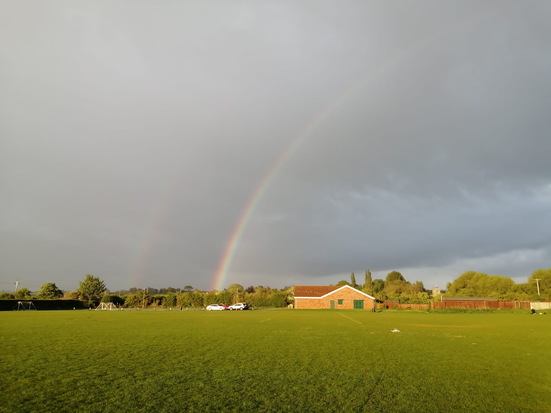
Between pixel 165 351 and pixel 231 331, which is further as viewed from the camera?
pixel 231 331

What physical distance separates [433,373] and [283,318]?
1130 inches

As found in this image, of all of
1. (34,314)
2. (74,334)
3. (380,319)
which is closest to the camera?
(74,334)

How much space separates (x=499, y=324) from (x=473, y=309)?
26.4m

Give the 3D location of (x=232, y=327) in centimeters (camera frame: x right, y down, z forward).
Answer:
(-327, 914, 2634)

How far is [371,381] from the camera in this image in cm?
962

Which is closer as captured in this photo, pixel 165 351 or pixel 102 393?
pixel 102 393

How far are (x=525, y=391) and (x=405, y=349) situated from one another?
6.68 m

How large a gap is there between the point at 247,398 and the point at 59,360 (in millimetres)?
8018

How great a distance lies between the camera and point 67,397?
795 centimetres

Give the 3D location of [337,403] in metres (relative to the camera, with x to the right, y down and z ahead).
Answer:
(1.37, 4.35, 7.65)

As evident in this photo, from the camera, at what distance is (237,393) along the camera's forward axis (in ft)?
27.4

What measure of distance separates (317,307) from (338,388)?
73.3 m

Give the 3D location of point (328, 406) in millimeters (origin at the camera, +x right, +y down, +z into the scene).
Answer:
(1148, 4315, 7512)

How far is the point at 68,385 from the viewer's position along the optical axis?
28.9 feet

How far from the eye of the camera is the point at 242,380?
959 centimetres

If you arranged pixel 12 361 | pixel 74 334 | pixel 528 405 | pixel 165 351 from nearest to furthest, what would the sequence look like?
pixel 528 405
pixel 12 361
pixel 165 351
pixel 74 334

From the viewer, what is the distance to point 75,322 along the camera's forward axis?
97.9 feet

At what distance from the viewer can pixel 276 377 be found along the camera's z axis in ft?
32.4

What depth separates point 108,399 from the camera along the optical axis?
7.84 m

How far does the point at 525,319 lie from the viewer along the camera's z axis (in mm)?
40031

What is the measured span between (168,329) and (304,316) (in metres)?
23.6
